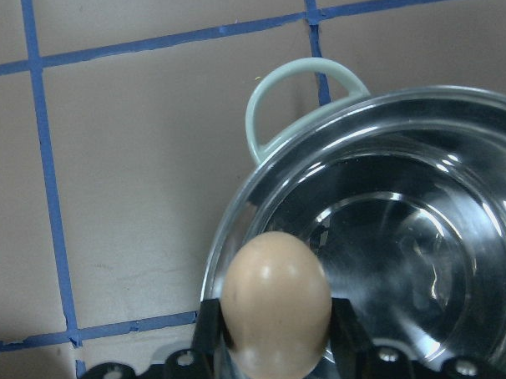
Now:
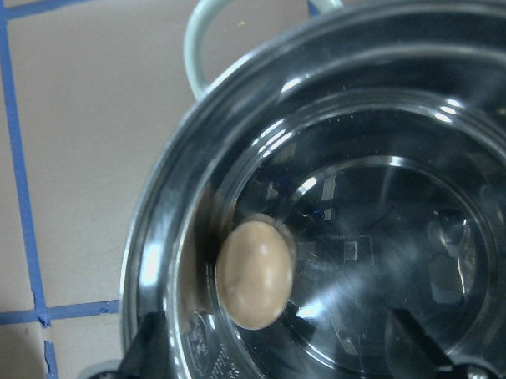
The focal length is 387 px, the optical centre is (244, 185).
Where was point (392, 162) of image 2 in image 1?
[392, 197]
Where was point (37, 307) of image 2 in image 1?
[69, 329]
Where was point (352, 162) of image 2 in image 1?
[358, 197]
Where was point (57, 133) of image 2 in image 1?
[90, 169]
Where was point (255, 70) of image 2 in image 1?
[305, 137]
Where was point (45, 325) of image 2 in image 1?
[77, 345]
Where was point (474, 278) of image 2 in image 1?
[453, 288]
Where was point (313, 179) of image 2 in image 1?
[328, 210]
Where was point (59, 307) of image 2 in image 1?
[91, 328]
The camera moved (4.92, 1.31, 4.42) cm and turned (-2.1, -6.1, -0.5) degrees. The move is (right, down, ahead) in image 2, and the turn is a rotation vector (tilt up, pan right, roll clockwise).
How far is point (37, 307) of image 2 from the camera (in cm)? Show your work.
Match in image 1: (69, 329)
Lens distortion: small
With the camera's turn undone = (69, 329) rotated by (2.1, 6.1, 0.5) degrees = (117, 306)
Shift in x = 117 - 37 = 80 px
Pixels from centre = 117 - 244 = -127 px
Depth = (focal length * move right - pixels from centre * move ahead) / shift = (387 * 4.92 - (-127) * 4.42) / 80 = (1904.04 - (-561.34)) / 80 = 2465.38 / 80 = 30.8 cm
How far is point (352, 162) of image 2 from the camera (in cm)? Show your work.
Match in image 1: (358, 197)
Lens distortion: small
With the camera's turn undone = (358, 197) rotated by (2.1, 6.1, 0.5) degrees = (404, 184)
Shift in x = 404 - 352 = 52 px
Pixels from centre = 404 - 244 = 160 px
Depth = (focal length * move right - pixels from centre * move ahead) / shift = (387 * 4.92 - 160 * 4.42) / 52 = (1904.04 - 707.2) / 52 = 1196.84 / 52 = 23.0 cm
